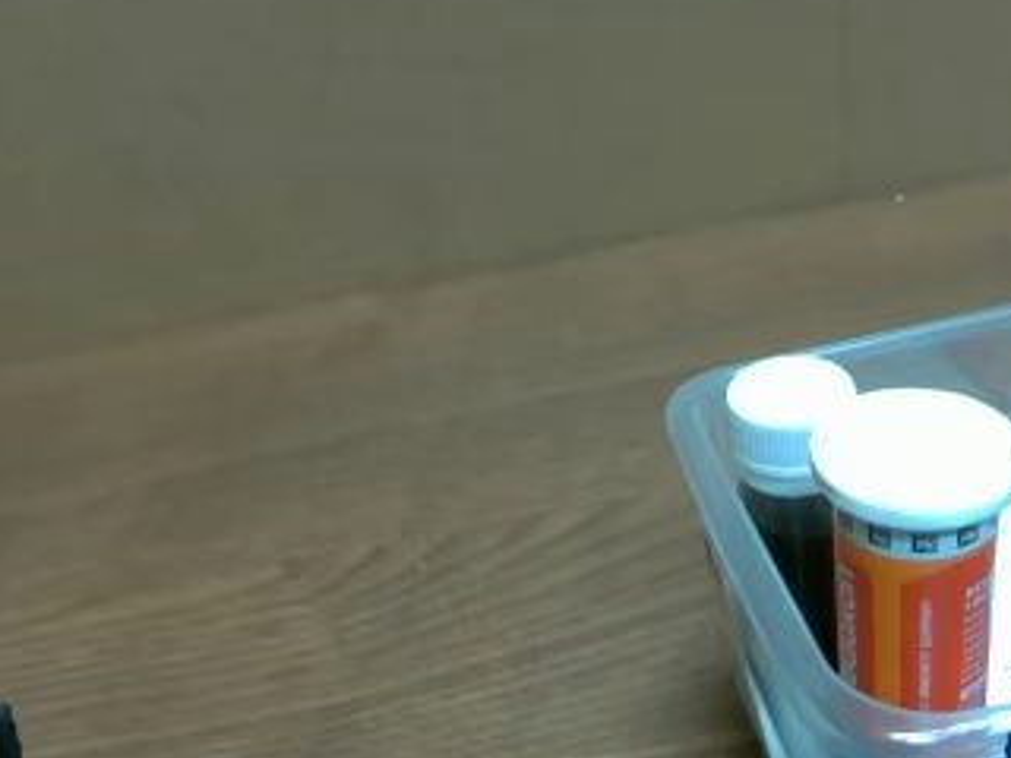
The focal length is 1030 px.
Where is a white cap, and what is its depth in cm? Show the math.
Pixel: (788, 393)
Edge pixels: (755, 485), (804, 354)
Size in pixels = √((804 − 755)² + (485 − 354)²) = 140 px
Physical size ≈ 3.4 cm
Depth = focal length × physical size ÷ size in pixels = 1030 × 3.4 ÷ 140 = 25.0 cm
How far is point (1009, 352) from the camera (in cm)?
28.0
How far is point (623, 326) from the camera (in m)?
0.53
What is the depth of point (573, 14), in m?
0.56
